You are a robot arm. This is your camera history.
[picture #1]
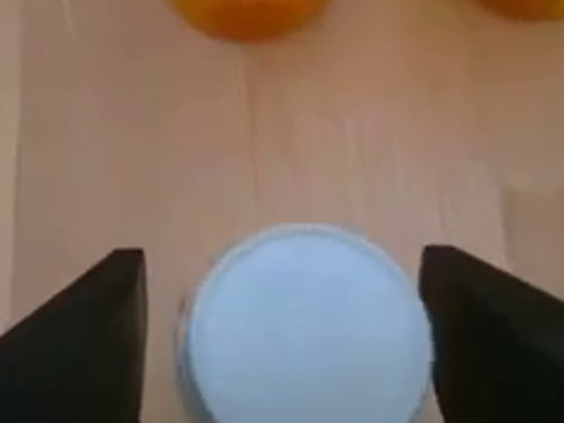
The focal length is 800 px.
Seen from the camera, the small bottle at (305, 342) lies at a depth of 3.3 in.
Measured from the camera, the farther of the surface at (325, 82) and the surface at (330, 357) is the surface at (325, 82).
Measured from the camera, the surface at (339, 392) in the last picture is 3.3 in away.
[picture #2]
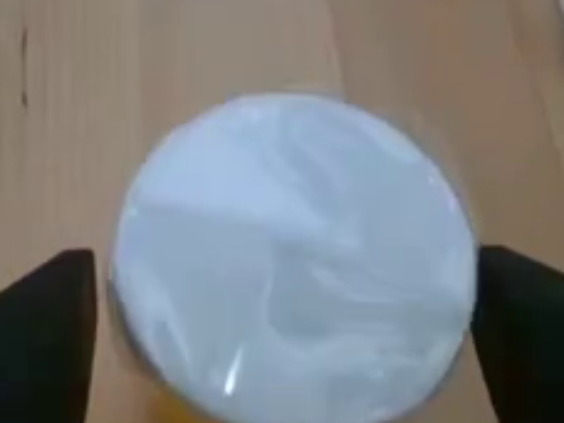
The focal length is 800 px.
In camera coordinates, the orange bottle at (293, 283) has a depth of 3.7 in.
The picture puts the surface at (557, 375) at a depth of 3.5 in.
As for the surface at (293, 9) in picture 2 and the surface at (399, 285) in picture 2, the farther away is the surface at (293, 9) in picture 2.
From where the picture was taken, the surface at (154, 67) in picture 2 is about 7.1 in away.
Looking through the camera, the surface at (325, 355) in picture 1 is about 3.3 in away.
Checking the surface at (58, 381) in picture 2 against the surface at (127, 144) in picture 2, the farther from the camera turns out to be the surface at (127, 144) in picture 2.
